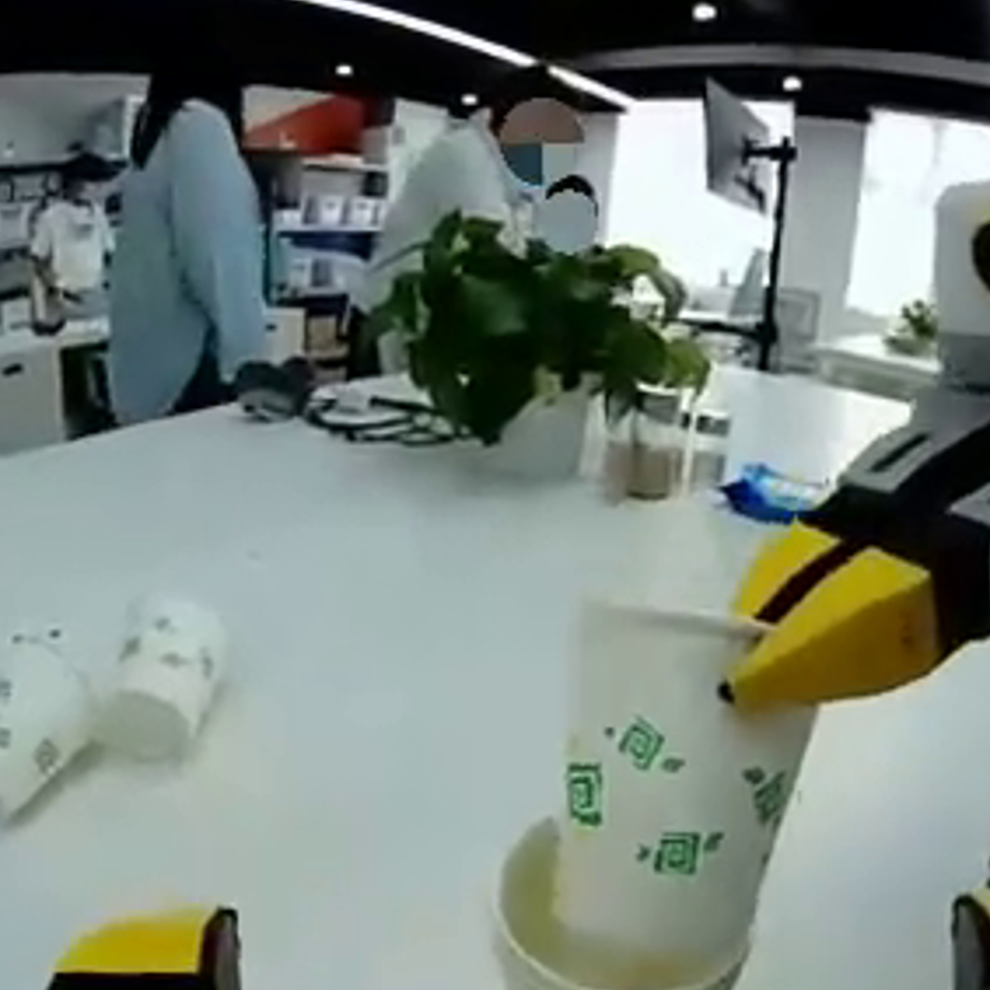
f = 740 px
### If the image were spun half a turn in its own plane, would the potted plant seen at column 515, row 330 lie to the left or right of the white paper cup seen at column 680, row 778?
Right.

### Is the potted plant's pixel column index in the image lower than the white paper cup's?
Yes.

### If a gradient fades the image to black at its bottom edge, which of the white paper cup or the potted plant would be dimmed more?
The white paper cup.

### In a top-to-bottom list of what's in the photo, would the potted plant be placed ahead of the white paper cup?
Yes.

